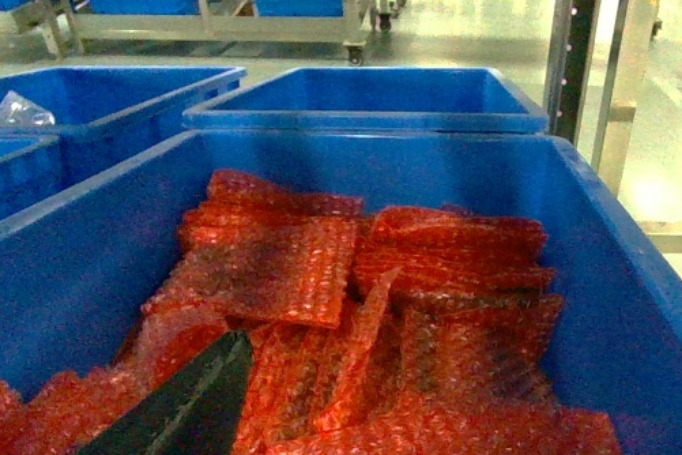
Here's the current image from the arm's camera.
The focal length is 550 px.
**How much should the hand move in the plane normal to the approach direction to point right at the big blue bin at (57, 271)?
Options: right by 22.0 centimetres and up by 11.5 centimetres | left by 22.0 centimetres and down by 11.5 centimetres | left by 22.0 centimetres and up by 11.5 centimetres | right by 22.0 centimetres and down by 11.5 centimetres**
left by 22.0 centimetres and down by 11.5 centimetres

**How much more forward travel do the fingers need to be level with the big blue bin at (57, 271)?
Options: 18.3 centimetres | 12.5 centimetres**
18.3 centimetres

